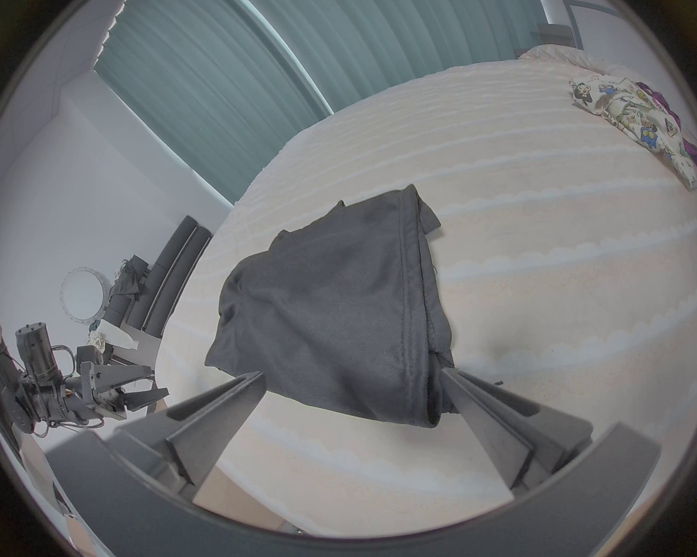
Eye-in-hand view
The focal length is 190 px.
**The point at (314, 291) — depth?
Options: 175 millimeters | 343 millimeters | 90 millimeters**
175 millimeters

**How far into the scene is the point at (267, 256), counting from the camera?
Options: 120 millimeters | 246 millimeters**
246 millimeters

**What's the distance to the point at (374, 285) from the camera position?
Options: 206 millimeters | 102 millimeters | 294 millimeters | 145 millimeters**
145 millimeters

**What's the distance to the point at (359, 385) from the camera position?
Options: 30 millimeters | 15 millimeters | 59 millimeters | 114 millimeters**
114 millimeters

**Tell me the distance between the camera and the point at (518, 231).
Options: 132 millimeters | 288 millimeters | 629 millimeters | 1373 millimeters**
132 millimeters

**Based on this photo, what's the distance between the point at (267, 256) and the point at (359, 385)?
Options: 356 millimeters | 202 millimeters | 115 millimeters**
202 millimeters

